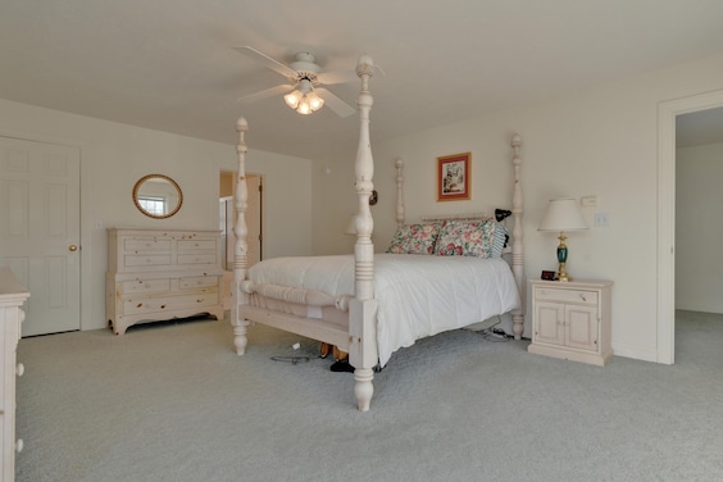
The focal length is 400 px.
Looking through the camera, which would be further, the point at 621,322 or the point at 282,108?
the point at 282,108

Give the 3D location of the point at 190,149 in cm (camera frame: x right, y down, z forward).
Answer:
(-212, -114, 509)

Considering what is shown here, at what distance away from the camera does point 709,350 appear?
128 inches

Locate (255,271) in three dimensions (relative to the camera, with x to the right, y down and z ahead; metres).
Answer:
(-0.85, 0.25, 3.27)

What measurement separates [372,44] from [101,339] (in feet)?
12.0

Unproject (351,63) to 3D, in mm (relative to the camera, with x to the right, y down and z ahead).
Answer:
(-66, -1280, 2914)

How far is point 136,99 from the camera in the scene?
12.3 ft

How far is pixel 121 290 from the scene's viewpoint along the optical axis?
4154mm

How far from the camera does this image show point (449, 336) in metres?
3.94

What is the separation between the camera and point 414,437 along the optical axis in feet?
6.25

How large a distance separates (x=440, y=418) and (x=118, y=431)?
1631mm

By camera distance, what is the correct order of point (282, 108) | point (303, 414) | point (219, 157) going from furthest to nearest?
point (219, 157) → point (282, 108) → point (303, 414)

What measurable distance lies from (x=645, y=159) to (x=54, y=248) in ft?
18.2

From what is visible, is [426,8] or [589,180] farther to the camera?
[589,180]

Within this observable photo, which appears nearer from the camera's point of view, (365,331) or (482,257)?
(365,331)

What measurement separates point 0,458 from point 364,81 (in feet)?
7.24

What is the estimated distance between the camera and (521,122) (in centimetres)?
386

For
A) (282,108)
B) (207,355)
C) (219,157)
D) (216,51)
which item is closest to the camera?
(216,51)

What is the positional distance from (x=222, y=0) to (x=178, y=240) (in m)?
2.96

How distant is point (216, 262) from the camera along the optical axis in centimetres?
483

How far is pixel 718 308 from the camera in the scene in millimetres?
5019

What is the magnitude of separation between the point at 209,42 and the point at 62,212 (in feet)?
9.24

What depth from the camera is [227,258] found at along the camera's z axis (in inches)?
349
